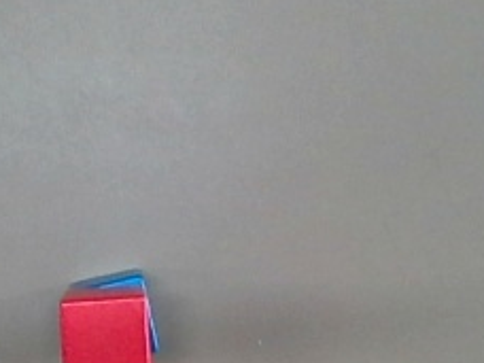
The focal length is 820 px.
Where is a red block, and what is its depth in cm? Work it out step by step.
Position in the image: (105, 325)
Endpoints: (63, 339), (149, 334)
Size in pixels = √((149 - 63)² + (339 - 334)²) = 86 px
Actual size ≈ 4.8 cm
Depth = focal length × actual size / size in pixels = 820 × 4.8 / 86 = 45.8 cm
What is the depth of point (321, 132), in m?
0.54
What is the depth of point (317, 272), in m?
0.55
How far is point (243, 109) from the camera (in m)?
0.54
